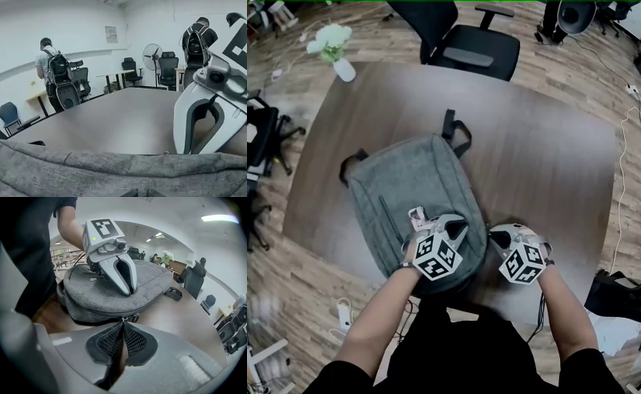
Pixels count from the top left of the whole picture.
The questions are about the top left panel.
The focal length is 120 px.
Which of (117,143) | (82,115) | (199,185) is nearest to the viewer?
(199,185)

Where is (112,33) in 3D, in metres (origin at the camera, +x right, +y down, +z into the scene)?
(-0.364, -2.065, 3.771)

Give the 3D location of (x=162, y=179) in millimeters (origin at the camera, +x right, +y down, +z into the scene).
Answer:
(39, 83, 98)

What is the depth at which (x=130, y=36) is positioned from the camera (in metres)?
4.079

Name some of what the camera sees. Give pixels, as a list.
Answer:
- grey cloth (48, 180)

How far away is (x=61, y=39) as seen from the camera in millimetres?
2770

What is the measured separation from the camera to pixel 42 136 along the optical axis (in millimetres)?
326

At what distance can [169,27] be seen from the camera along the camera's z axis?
3.107 meters

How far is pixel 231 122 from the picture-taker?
103 millimetres

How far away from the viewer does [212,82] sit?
4.96 inches

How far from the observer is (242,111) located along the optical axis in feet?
0.324

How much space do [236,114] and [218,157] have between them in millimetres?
58

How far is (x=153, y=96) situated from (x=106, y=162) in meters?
0.417

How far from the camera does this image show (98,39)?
3475mm

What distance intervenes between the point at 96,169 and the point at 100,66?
3.743m

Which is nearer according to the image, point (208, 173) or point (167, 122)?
point (208, 173)

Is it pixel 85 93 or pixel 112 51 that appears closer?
pixel 85 93

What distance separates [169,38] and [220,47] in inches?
144.88
